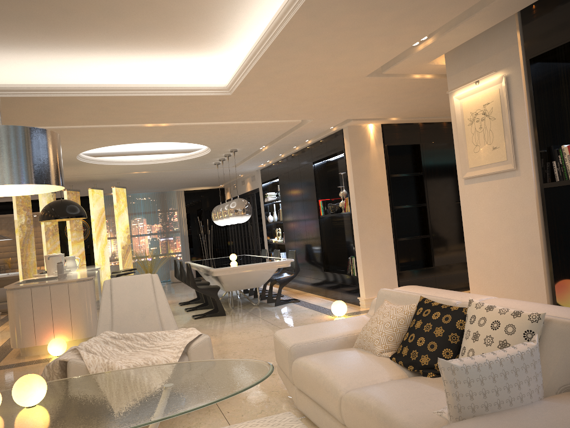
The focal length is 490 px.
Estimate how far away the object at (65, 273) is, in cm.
750.9
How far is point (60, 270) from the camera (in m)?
6.495
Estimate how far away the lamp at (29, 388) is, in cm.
226.8
